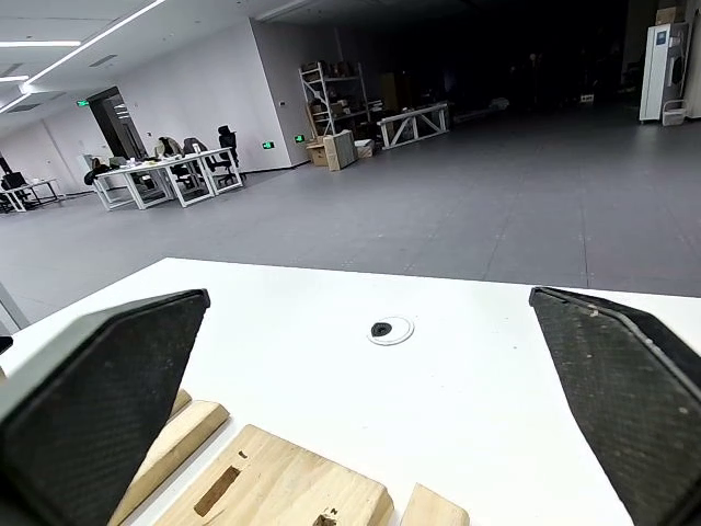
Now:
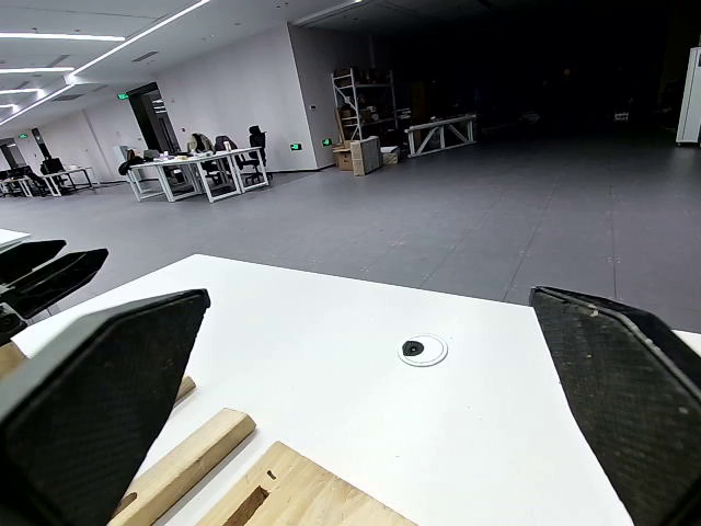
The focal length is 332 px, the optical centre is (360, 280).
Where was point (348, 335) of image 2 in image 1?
[320, 322]
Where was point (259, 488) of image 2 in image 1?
[230, 468]
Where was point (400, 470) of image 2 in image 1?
[368, 440]
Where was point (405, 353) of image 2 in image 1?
[374, 334]
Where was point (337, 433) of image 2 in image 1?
[309, 412]
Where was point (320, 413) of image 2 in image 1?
[292, 396]
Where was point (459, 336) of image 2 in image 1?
[425, 314]
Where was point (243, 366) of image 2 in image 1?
[217, 360]
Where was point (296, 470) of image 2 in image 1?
[266, 448]
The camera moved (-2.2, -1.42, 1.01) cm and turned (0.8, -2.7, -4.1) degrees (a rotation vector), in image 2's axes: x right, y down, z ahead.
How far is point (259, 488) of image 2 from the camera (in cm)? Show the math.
In image 1: (230, 468)
Lens distortion: small
Without the rotation = (230, 468) rotated by (-0.8, 2.7, 4.1) degrees = (234, 462)
Shift in y = 462 - 488 = -26 px
Pixels from centre = 462 - 280 = 182 px
Depth = (focal length * move down - pixels from centre * move ahead) / shift = (332 * (-1.42) - 182 * 1.01) / (-26) = (-471.44 - 183.82) / (-26) = -655.26 / (-26) = 25.2 cm
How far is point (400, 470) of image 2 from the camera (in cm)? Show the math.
In image 1: (368, 440)
Lens distortion: small
Without the rotation = (368, 440) rotated by (-0.8, 2.7, 4.1) degrees = (372, 447)
Shift in x = 372 - 400 = -28 px
Pixels from centre = 372 - 360 = 12 px
Depth = (focal length * move right - pixels from centre * move ahead) / shift = (332 * (-2.2) - 12 * 1.01) / (-28) = (-730.4 - 12.12) / (-28) = -742.52 / (-28) = 26.5 cm
